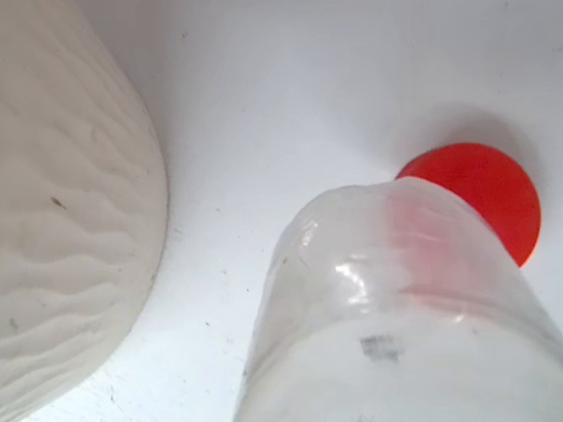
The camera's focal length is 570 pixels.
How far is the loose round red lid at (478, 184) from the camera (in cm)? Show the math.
Real span ≈ 6.0 cm
Endpoints: (432, 150), (539, 229)
Span in the image = sqrt((539 - 432)^2 + (229 - 150)^2) = 133 px
Distance from the camera = focal length * real span / span in the image = 570 * 6.0 / 133 = 25.7 cm
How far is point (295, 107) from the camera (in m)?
0.316
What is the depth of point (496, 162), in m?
0.270
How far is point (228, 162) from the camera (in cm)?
31.6
